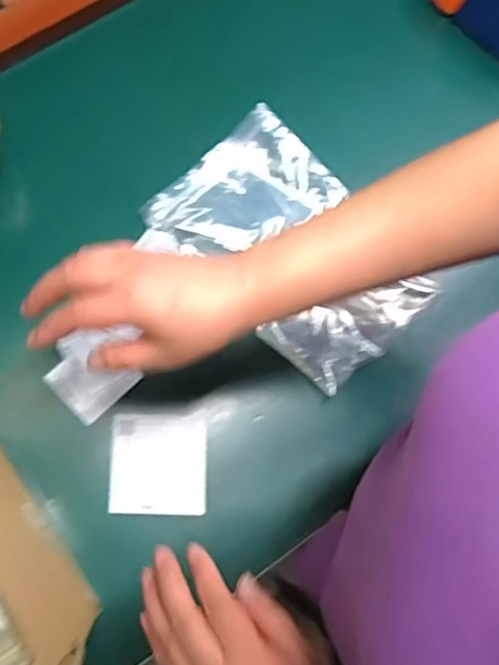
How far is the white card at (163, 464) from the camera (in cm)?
50.2
